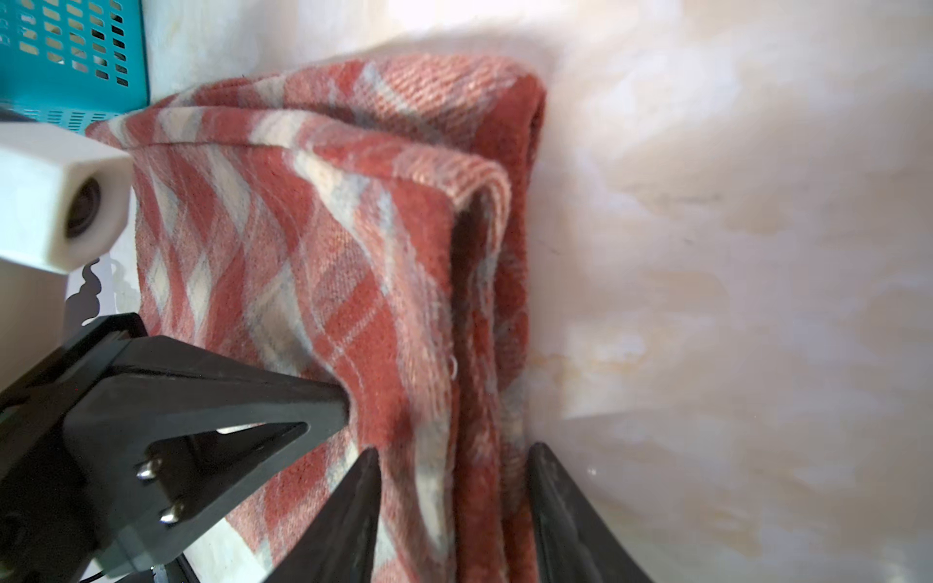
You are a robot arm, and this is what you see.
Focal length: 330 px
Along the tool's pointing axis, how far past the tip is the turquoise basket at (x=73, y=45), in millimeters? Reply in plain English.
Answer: 264 millimeters from the fingertips.
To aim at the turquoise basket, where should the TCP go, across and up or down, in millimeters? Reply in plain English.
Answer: 312 millimeters to the left and 127 millimeters up should do it.
